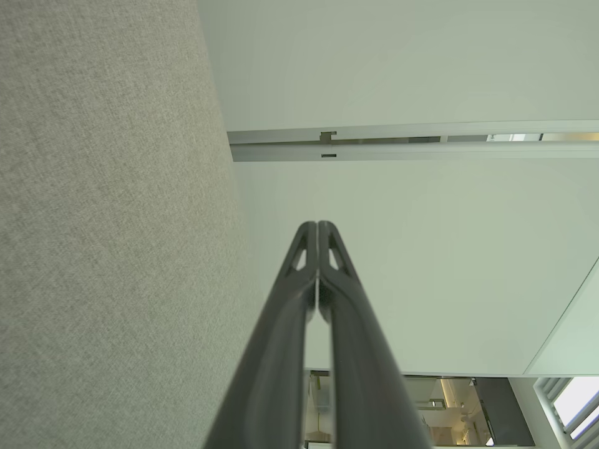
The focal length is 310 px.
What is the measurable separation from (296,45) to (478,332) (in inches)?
41.19

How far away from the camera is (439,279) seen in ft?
2.911

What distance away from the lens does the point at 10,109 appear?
0.424ft

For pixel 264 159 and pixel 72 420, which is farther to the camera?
pixel 264 159

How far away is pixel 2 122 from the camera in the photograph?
4.98 inches

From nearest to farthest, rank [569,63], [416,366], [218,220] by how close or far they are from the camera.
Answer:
[218,220] → [569,63] → [416,366]

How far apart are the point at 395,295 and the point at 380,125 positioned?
54.3cm

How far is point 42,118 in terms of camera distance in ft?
0.472

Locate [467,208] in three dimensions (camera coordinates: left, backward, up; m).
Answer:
(-0.426, -0.744, 0.041)

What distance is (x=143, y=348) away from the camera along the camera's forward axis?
22.0 cm

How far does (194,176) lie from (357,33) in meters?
0.456

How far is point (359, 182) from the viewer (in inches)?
28.80

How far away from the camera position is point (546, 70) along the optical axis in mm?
552

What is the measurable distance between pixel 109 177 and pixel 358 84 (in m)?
0.545

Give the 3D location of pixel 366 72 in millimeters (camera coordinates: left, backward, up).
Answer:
(-136, -587, 306)

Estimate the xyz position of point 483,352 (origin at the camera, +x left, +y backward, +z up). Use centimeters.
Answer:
(-66.9, -107.7, -46.6)

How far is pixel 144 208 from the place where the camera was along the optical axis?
0.220 metres

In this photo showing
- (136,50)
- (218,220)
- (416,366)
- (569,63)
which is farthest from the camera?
(416,366)

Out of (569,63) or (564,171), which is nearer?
(569,63)

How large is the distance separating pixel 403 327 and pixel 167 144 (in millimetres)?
1003

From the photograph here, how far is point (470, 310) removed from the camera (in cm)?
95.5

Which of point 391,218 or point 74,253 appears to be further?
point 391,218

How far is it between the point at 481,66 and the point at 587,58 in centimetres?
20.6
